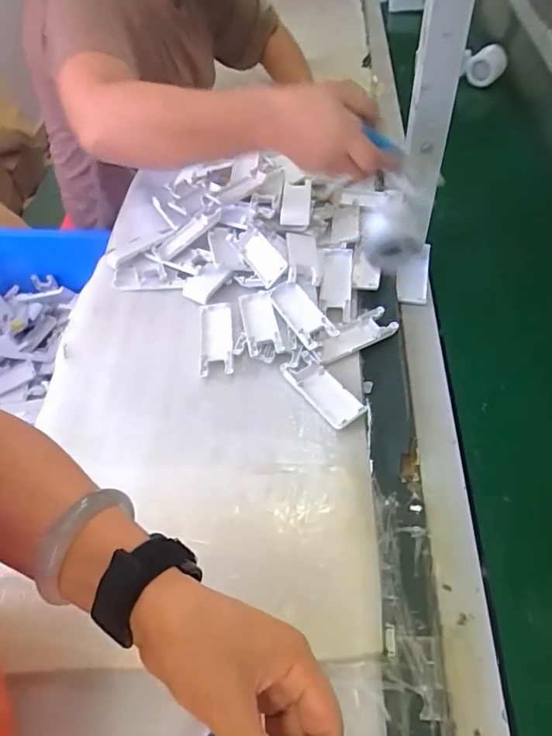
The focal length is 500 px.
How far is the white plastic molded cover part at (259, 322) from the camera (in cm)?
59.7
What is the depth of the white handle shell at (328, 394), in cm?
54.3
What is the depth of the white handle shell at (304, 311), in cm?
59.3
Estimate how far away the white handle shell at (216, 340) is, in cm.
59.8
